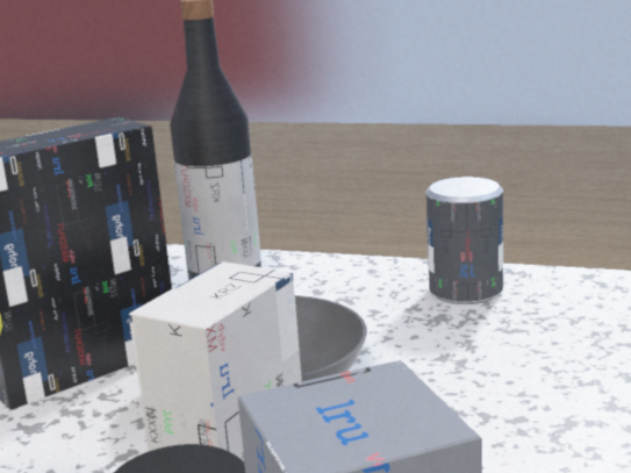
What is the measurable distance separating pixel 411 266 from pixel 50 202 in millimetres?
421

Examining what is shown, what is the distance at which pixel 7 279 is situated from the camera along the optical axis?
2.587 ft

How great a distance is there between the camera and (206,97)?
3.036 ft

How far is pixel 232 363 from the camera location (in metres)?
0.590

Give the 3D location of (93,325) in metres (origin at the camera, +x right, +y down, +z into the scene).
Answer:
(-0.191, 0.077, 0.847)

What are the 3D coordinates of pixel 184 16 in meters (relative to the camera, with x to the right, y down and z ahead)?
(-0.122, -0.204, 0.918)

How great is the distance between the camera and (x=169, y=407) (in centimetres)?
59.8

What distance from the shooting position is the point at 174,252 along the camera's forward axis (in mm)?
1162

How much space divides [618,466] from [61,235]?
18.38 inches

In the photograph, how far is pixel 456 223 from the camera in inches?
36.60

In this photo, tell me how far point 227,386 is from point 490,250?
1.395ft

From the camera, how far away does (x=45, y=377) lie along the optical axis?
2.718 feet

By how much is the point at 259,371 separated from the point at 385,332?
0.310 metres

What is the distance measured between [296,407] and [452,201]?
0.589 metres

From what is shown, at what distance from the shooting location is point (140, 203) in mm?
850

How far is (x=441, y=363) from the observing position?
0.844 meters

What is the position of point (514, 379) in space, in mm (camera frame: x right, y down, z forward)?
(163, 117, 807)
